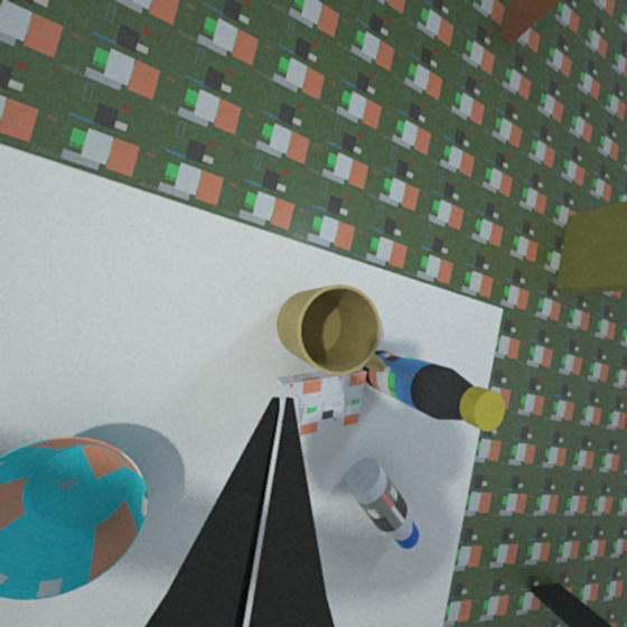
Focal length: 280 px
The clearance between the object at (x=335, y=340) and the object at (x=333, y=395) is 0.007 m.
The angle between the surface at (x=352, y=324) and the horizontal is 90°.
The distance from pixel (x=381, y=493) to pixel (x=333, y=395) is 0.114 m.
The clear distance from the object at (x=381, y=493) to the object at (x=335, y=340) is 0.113 m.
